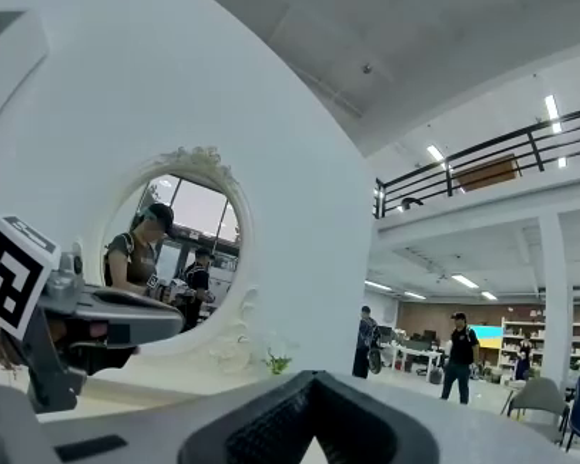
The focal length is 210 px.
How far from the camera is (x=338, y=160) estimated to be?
3.761ft

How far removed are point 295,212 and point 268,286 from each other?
33.4 centimetres

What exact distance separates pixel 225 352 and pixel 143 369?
0.891 feet

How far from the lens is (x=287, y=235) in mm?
874

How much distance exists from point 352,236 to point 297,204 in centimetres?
36.4

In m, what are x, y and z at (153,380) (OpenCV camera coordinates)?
(-0.400, 0.398, 0.467)

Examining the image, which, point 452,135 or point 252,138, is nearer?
point 252,138

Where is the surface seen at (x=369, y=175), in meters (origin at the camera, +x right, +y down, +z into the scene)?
(0.491, -0.364, 1.289)

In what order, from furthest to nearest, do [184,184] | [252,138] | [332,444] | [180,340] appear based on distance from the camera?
[252,138], [184,184], [180,340], [332,444]

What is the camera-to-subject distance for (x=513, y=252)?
2.23 meters

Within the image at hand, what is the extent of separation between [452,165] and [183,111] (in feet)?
12.15

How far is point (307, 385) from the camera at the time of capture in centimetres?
8.6

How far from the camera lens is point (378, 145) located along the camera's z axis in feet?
13.74

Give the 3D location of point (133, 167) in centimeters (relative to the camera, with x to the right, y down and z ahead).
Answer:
(-52.1, -22.9, 64.4)

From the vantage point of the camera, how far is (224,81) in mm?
878

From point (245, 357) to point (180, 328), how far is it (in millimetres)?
600

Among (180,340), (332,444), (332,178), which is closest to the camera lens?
(332,444)

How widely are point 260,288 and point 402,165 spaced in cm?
540.8

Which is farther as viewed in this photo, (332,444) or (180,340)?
(180,340)

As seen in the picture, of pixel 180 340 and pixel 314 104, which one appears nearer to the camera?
pixel 180 340

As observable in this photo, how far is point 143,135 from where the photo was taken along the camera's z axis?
0.67 metres

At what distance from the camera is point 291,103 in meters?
1.06

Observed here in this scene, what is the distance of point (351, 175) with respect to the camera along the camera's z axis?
1181 millimetres
